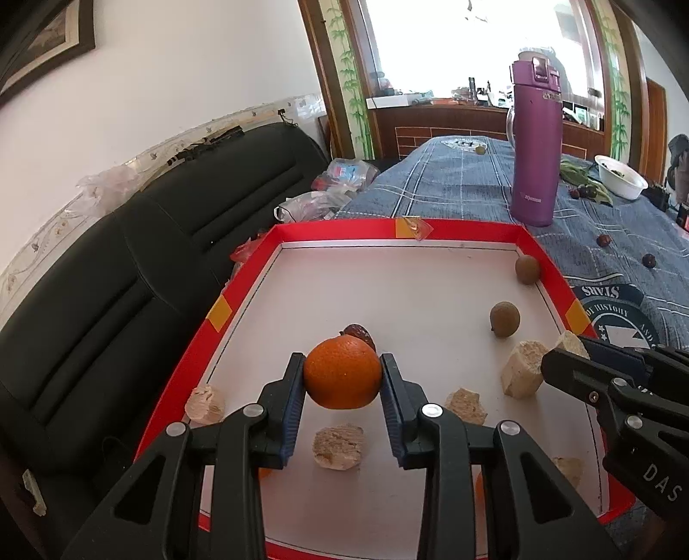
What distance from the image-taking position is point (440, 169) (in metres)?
0.428

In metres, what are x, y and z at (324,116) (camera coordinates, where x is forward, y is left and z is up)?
(1.505, 0.116, 1.178)

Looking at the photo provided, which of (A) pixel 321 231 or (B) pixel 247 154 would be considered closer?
(A) pixel 321 231

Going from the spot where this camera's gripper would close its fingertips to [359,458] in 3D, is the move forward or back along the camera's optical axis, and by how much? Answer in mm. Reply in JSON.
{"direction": "back", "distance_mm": 26}

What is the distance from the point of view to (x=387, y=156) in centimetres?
128.4

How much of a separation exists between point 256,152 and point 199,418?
42.48 inches

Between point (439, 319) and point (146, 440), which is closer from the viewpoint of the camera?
point (146, 440)

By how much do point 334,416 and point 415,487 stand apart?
0.192 feet

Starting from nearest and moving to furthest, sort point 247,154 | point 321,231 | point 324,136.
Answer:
point 321,231 < point 247,154 < point 324,136

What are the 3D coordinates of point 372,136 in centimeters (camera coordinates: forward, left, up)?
(124.4, -16.3, 82.9)

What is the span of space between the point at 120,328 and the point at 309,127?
1502 millimetres

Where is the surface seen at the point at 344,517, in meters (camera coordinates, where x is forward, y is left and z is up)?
(0.090, -0.001, -0.103)

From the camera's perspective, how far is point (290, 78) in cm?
119.7

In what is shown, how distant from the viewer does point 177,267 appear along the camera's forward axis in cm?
69.0

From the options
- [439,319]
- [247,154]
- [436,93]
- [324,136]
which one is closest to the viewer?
[439,319]

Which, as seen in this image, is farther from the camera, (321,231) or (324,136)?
(324,136)

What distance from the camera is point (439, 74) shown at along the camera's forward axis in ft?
3.150

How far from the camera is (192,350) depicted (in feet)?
0.498

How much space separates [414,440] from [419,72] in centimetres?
158.5

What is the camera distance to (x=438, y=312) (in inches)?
7.13

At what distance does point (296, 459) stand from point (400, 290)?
0.465 ft

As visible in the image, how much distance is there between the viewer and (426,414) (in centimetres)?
7.5

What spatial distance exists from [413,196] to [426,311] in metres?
0.227

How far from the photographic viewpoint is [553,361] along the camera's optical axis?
94 mm

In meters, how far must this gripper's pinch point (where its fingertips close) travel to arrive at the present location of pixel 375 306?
0.074

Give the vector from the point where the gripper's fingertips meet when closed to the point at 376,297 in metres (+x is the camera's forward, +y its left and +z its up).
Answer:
(0.073, -0.027, 0.031)

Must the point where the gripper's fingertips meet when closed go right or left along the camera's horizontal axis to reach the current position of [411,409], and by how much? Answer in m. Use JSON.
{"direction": "right", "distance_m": 0.023}
